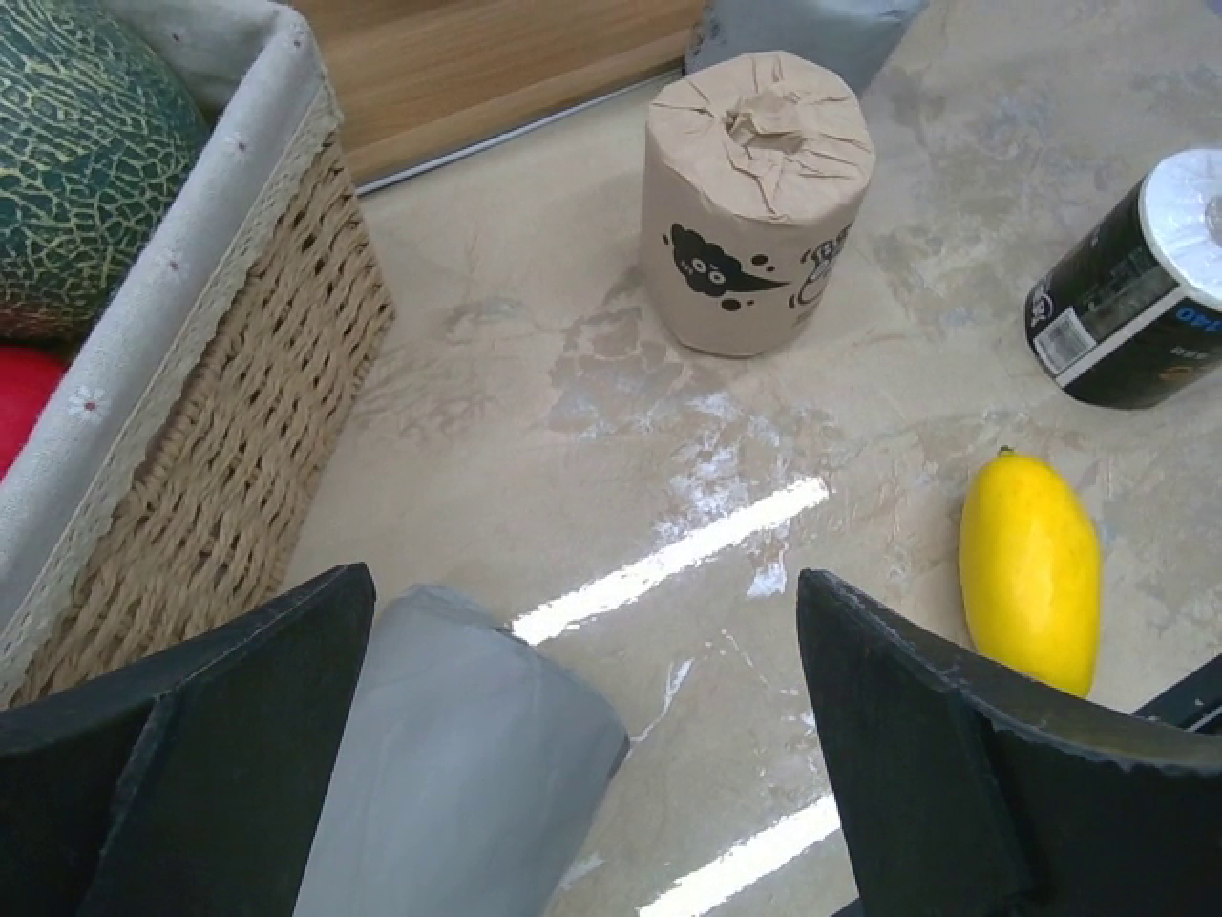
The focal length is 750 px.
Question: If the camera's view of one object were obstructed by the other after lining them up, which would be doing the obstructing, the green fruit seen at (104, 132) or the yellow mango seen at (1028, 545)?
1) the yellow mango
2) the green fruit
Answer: 2

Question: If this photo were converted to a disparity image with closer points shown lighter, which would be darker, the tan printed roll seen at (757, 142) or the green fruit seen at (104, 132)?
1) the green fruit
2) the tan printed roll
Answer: 2

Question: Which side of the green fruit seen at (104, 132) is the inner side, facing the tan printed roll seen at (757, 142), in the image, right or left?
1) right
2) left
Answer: 1

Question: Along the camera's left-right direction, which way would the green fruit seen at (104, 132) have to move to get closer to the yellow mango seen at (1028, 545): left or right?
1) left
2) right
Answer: 2

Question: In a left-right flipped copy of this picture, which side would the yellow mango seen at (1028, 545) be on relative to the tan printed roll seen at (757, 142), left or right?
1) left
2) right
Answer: 1

